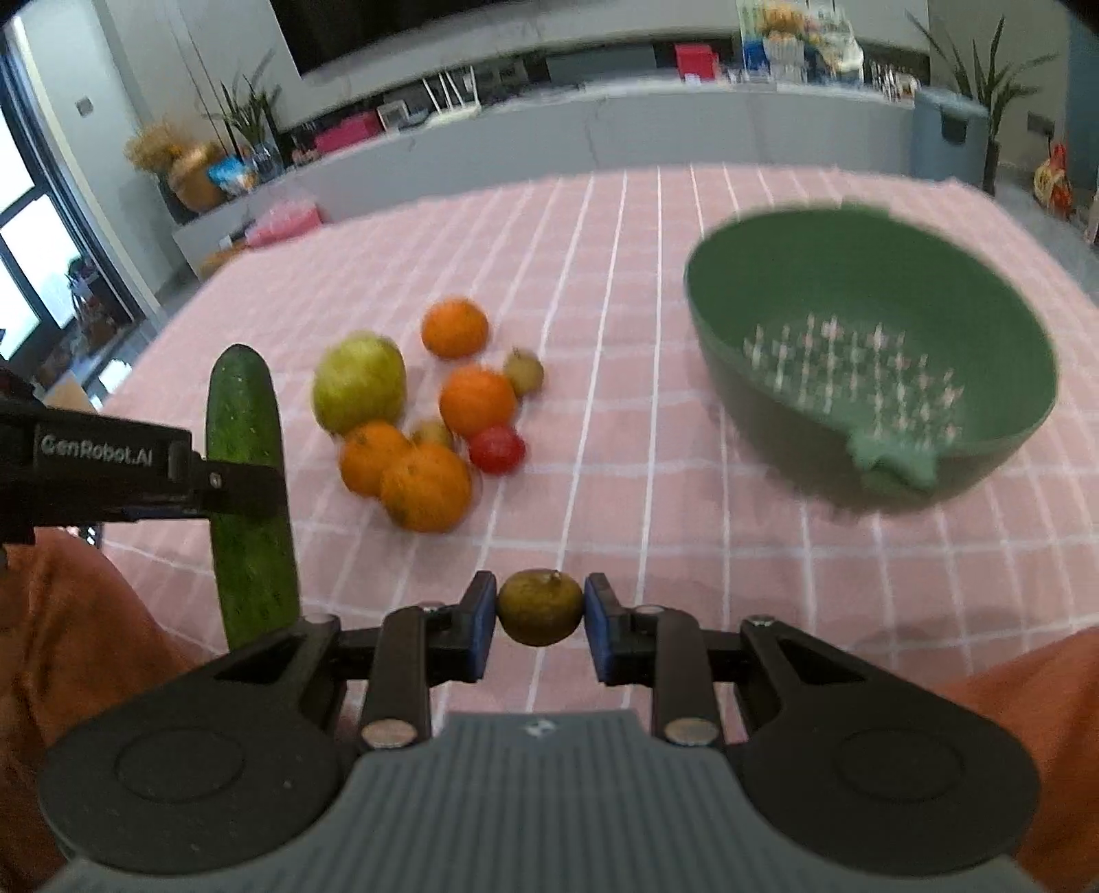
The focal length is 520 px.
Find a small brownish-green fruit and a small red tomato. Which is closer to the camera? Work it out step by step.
Small brownish-green fruit: pixel (541, 608), depth ≈ 12.1 cm
Small red tomato: pixel (496, 448), depth ≈ 26.8 cm
Depths: 12.1 < 26.8
Answer: small brownish-green fruit
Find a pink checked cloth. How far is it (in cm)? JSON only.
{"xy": [619, 481], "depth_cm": 26.0}
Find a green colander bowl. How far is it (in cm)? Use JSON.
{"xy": [873, 358], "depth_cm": 27.1}
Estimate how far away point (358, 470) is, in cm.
27.0
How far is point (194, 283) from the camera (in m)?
2.18
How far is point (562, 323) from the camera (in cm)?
35.5
